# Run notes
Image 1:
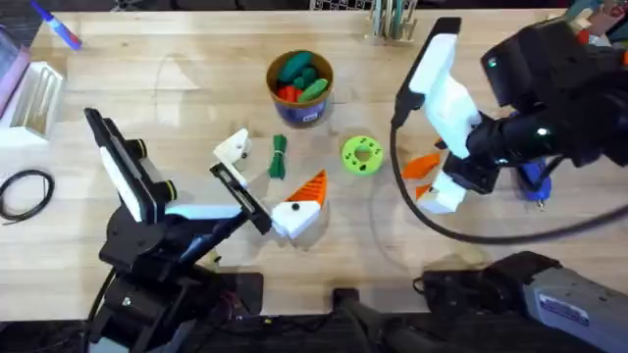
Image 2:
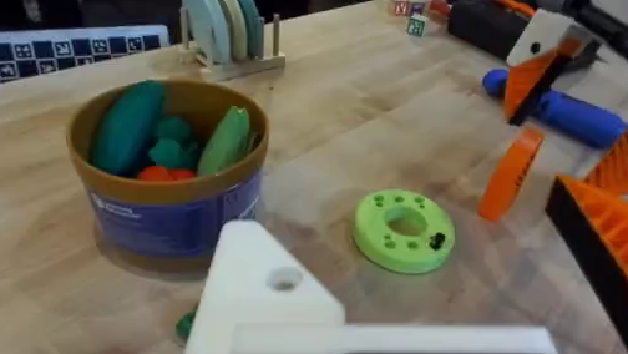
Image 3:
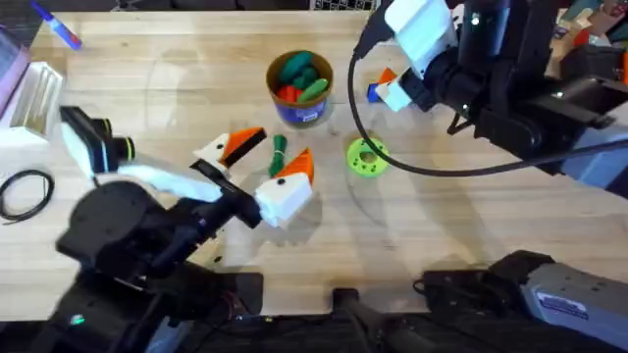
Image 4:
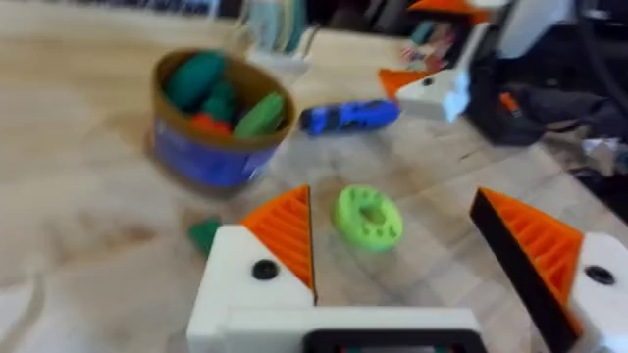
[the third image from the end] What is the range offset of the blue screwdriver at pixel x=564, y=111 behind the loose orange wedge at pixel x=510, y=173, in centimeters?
17.5 centimeters.

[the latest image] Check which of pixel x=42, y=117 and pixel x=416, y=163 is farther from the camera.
Pixel x=416, y=163.

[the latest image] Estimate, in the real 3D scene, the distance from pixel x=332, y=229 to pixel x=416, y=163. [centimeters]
24.6 centimeters.

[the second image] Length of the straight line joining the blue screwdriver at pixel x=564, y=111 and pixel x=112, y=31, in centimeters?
133.9 centimeters.

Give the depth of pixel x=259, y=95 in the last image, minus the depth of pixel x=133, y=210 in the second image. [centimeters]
11.0 centimeters.

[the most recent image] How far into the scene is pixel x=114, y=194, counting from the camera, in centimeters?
32.6 centimeters.

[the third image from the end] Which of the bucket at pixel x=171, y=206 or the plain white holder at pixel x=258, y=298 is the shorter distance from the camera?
The plain white holder.

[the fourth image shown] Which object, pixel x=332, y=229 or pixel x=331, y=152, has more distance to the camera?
Pixel x=331, y=152.

